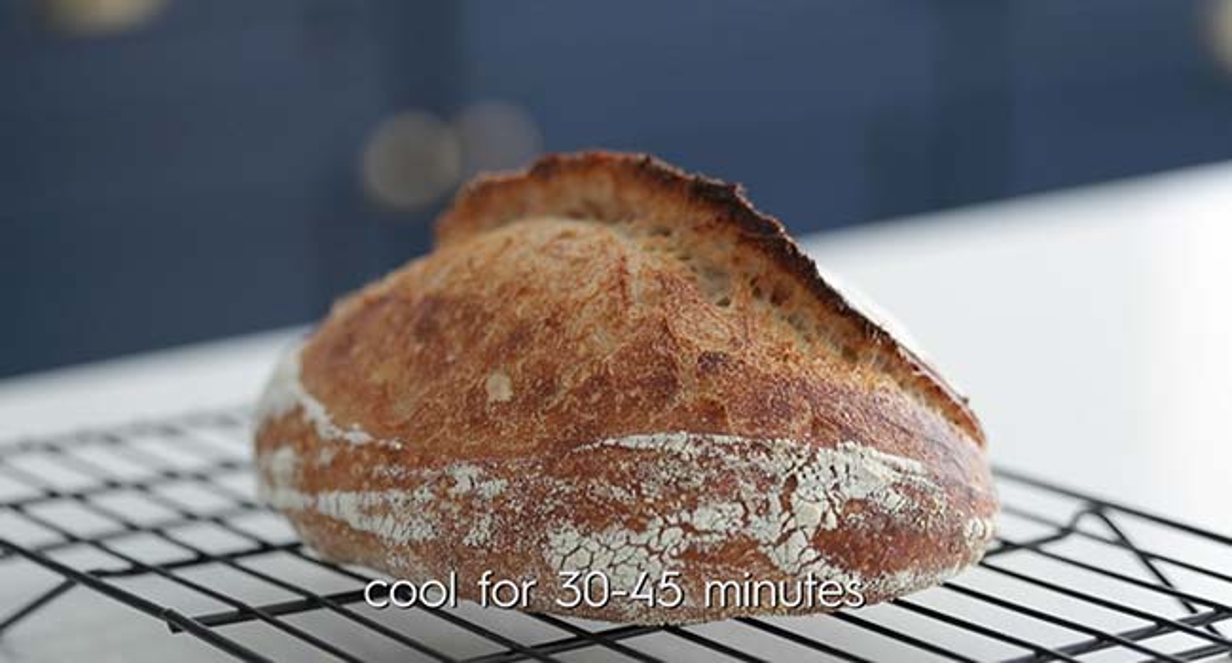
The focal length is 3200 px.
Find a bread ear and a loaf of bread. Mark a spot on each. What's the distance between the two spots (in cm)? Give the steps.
Bread ear: at (706, 250), depth ≈ 96.5 cm
Loaf of bread: at (620, 410), depth ≈ 90.5 cm
Difference across the image ≈ 5.3 cm
Depth difference = 96.5 - 90.5 = 6.0 cm
Straight-line distance = √(difference across the image² + depth difference²) = √(5.3² + 6.0²) = 8.0 cm
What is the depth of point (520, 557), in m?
0.90
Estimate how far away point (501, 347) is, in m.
0.94
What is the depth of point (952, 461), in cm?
93.4
